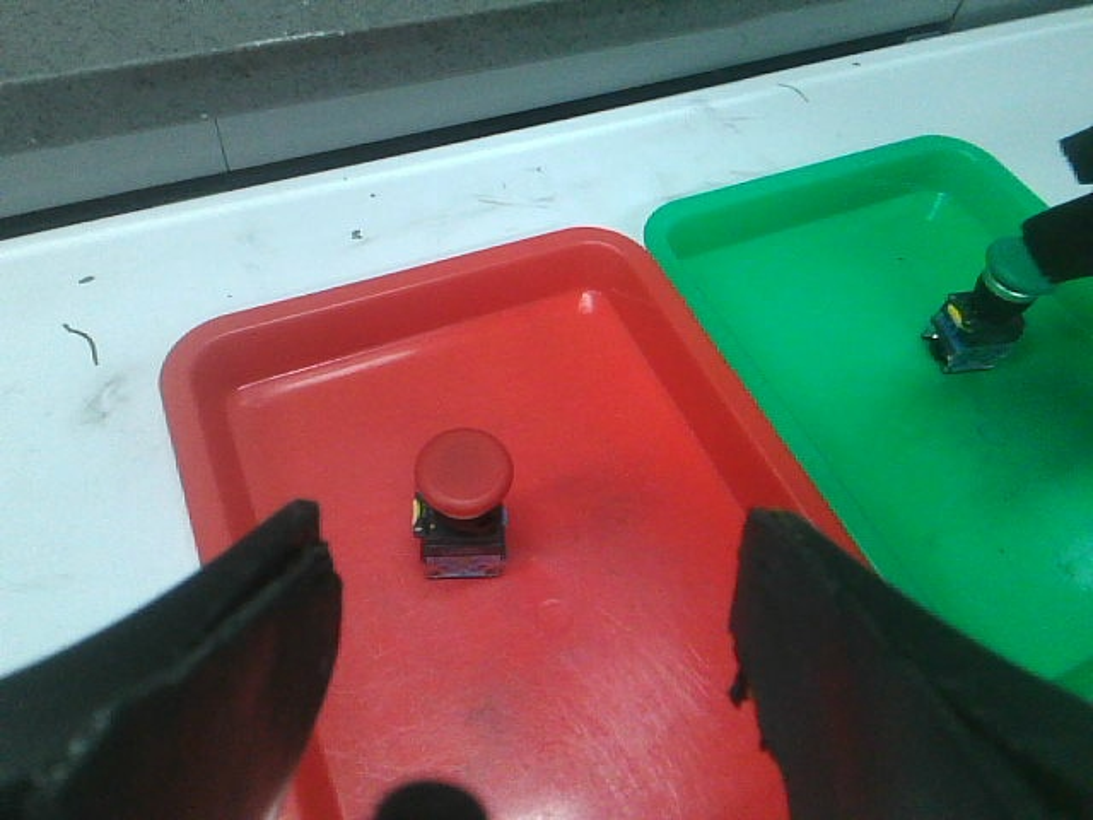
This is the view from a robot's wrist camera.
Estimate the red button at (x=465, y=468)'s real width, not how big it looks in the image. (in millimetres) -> 37 mm
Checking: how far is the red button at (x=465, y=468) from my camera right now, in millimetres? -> 323 mm
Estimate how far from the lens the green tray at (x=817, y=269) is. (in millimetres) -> 518 mm
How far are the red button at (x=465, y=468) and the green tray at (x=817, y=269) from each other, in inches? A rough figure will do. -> 12 in
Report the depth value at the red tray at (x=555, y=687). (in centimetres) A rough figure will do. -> 35 cm
